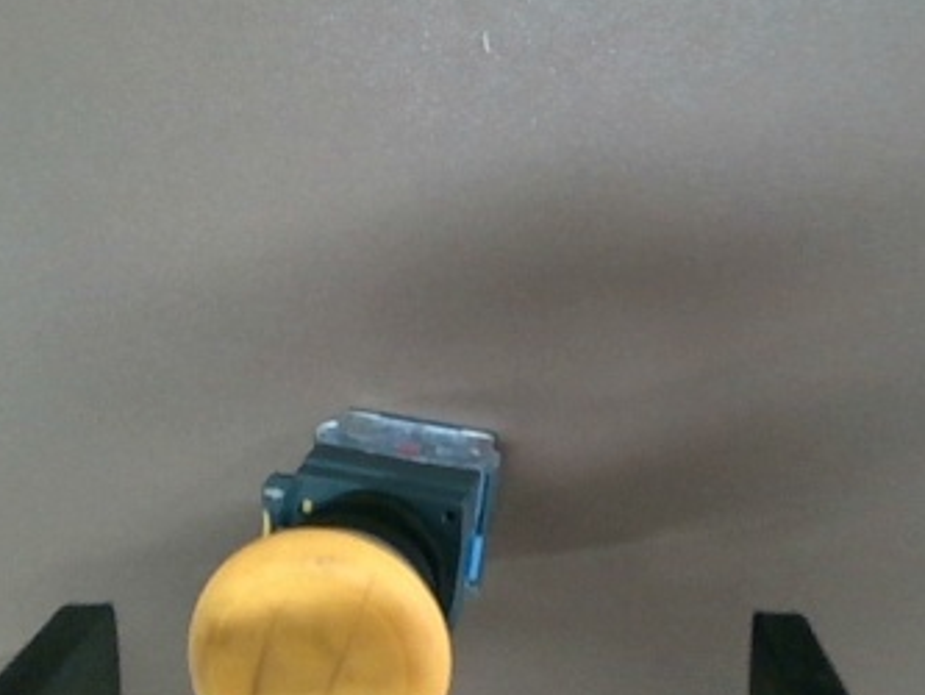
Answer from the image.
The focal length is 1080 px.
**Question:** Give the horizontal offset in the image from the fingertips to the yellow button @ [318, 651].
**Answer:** 18 millimeters left.

